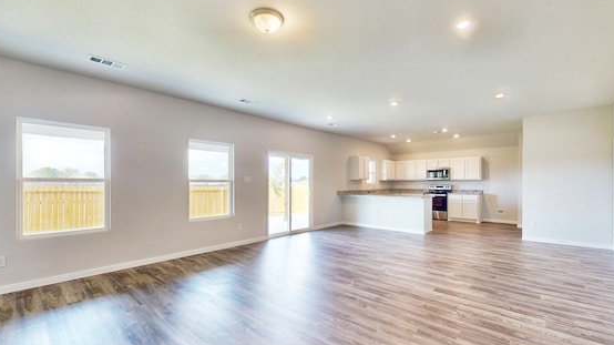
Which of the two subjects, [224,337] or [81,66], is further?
[81,66]

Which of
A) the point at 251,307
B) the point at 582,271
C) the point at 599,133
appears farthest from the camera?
the point at 599,133

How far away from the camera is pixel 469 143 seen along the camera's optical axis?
8.47 metres

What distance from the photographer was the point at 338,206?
8.07m

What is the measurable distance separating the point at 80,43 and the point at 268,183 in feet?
12.8

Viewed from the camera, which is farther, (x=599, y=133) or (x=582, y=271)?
(x=599, y=133)

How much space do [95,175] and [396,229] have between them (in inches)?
243

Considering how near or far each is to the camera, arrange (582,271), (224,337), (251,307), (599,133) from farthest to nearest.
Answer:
(599,133), (582,271), (251,307), (224,337)

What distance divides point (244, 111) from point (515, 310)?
519cm

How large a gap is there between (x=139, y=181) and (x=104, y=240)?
931mm

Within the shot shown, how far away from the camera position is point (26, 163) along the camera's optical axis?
3629 millimetres

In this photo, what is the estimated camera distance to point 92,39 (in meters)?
2.95

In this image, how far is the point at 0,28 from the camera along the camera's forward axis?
9.21 feet

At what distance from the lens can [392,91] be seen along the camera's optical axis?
14.0ft

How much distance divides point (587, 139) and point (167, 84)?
294 inches

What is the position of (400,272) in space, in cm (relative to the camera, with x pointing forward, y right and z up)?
(376, 133, -141)

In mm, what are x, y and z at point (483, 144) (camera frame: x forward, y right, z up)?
(8307, 5551, 857)

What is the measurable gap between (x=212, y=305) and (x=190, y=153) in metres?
2.98

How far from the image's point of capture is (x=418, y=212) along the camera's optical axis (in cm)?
652

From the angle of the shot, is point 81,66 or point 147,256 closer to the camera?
point 81,66

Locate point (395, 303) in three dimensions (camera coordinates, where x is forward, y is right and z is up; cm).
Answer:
(279, 93, -138)

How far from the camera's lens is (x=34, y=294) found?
3.31 metres

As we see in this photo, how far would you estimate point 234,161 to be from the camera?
562 cm
